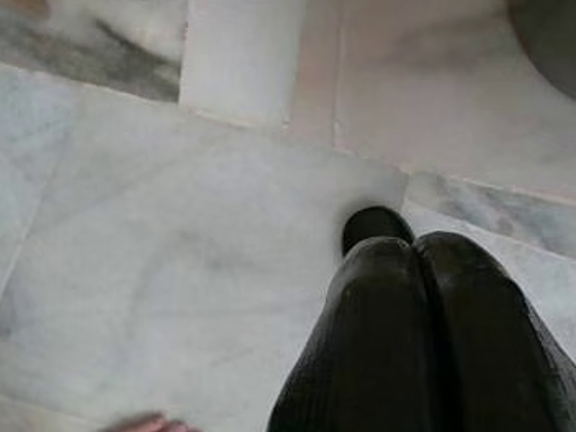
In this photo, of the spot at (470, 92) and the spot at (485, 297), the more distant one is the spot at (470, 92).
The spot at (558, 159) has a depth from the camera of five hundred eighty-seven millimetres.
As the crow flies, the spot at (164, 92) to the spot at (470, 92) is two hundred eighty-nine millimetres.
Measured from the camera, the spot at (565, 269) is five hundred eighty-nine millimetres away.
As the crow flies, the spot at (238, 151) to the spot at (565, 269) is three hundred twenty-four millimetres.
The depth of the spot at (275, 220) is six hundred thirty-seven millimetres.
From the viewpoint of this photo, the spot at (238, 151) is six hundred forty-two millimetres away.
The distance between the camera and the spot at (164, 92) comes out to six hundred fifty-three millimetres.
